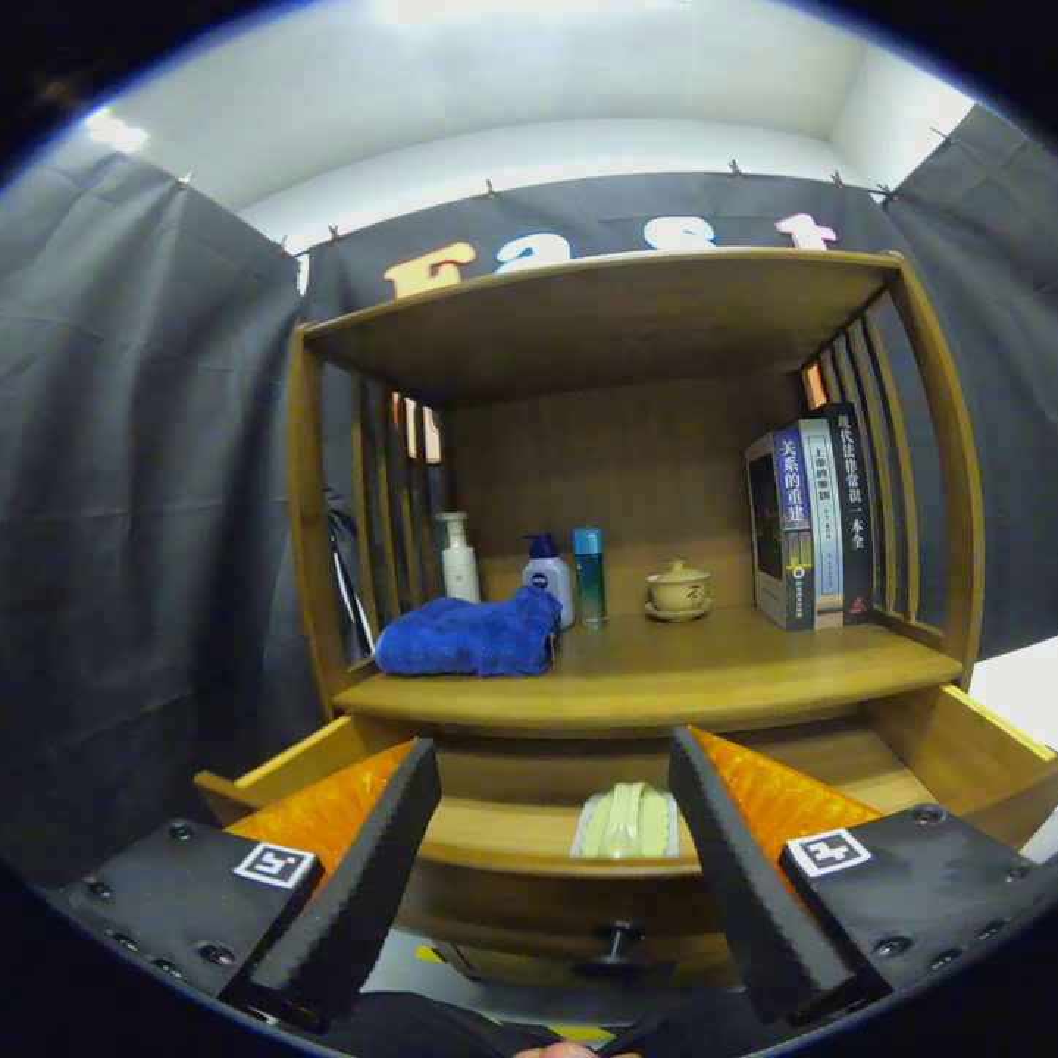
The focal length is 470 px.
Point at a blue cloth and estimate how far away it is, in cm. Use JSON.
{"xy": [457, 637], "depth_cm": 42.1}
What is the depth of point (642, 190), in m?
0.974
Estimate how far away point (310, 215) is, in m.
1.186
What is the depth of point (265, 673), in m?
0.895
